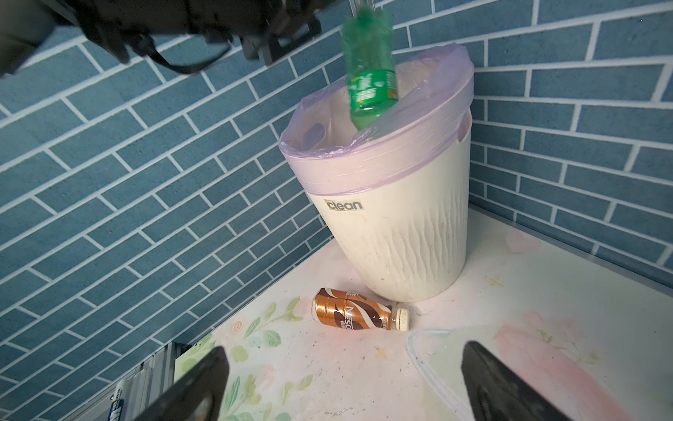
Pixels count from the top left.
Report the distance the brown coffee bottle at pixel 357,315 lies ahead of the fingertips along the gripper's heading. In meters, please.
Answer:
0.224 meters
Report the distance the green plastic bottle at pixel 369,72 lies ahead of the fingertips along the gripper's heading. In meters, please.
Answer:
0.263 meters
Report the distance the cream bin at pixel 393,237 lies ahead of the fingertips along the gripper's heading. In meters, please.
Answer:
0.209 meters
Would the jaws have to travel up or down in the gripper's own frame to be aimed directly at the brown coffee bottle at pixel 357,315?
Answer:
Down
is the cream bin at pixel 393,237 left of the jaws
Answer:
No
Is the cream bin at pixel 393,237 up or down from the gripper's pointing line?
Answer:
Down
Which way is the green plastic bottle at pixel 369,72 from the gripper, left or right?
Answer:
Right
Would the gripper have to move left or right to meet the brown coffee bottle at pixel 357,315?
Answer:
Right
